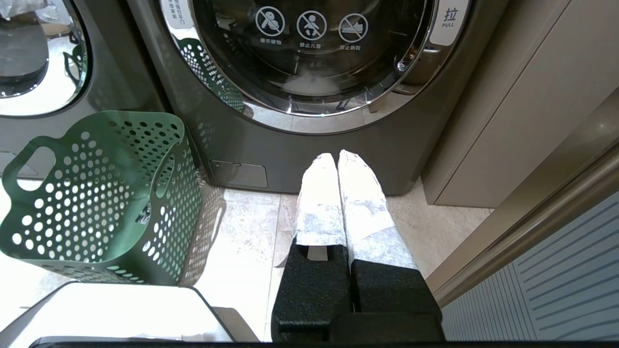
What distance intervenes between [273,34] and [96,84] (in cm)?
44.9

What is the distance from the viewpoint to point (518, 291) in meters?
0.339

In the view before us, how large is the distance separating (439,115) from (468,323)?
464 mm

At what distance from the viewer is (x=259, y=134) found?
2.594 ft

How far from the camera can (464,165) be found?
831 mm

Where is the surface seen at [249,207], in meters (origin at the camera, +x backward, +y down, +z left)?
(-0.980, 0.104, 0.191)

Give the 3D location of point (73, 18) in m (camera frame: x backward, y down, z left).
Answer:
(-0.586, -0.297, 0.451)

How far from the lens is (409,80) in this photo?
24.97 inches

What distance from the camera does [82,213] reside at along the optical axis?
77.2 centimetres

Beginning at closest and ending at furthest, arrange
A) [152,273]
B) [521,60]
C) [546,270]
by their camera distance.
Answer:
[546,270] < [521,60] < [152,273]

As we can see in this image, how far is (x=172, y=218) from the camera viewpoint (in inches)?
28.22

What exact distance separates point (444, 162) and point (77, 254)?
98.4 centimetres

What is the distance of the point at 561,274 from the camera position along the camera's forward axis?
288mm

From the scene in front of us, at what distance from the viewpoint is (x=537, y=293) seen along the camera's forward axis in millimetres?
316

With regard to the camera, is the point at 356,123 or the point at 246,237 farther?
the point at 246,237

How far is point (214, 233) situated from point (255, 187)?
0.603ft

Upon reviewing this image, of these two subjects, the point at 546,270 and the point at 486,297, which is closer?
the point at 546,270

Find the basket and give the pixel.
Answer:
(97, 193)
